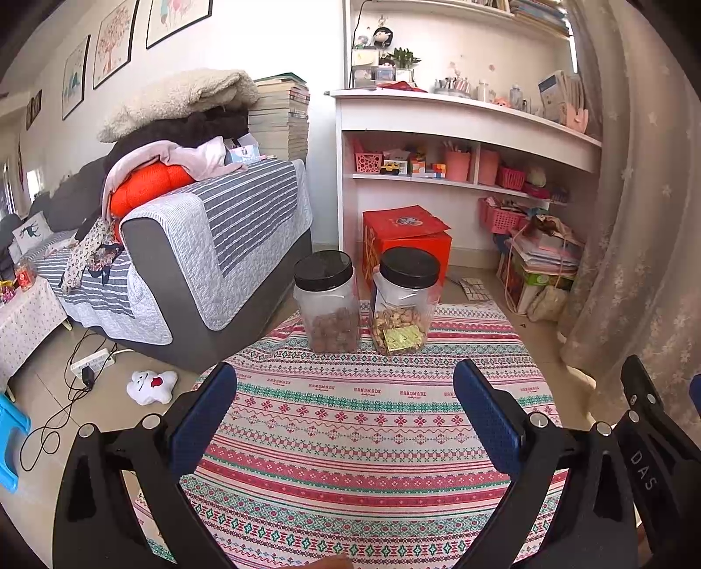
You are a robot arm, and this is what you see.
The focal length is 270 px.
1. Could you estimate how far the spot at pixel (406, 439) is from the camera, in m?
About 0.320m from the camera.
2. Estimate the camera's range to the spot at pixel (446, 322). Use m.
0.517m.
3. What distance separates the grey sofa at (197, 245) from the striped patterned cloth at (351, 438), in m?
It comes to 0.454m.
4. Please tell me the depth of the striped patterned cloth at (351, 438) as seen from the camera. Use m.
That's 0.327m.
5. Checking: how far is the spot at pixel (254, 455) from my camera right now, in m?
0.298m or so.
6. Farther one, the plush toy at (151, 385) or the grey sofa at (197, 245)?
The plush toy.
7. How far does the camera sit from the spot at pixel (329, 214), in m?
1.217m.
